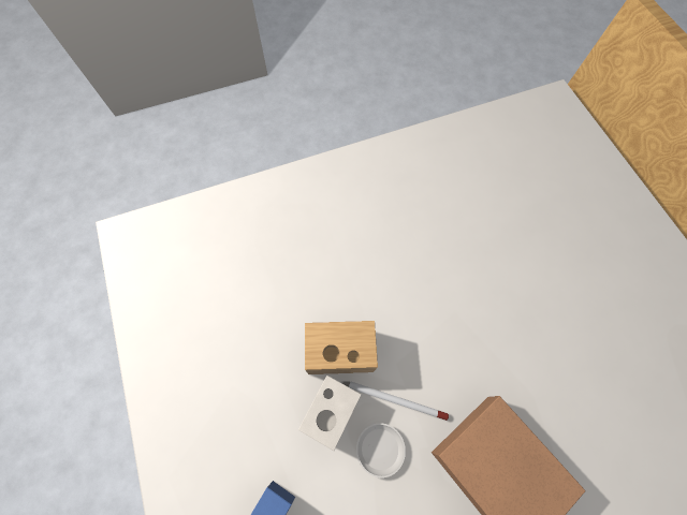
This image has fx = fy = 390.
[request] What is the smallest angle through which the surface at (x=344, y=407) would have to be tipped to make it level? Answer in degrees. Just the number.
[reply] 0
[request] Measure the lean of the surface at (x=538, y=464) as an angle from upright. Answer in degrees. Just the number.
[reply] 90
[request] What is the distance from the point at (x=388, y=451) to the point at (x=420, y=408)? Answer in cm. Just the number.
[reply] 6.0
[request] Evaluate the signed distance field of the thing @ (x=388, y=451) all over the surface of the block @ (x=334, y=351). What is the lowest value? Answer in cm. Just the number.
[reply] 5.7
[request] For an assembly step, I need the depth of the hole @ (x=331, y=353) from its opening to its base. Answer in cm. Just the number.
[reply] 1.6
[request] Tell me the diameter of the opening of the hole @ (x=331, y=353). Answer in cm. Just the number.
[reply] 1.9
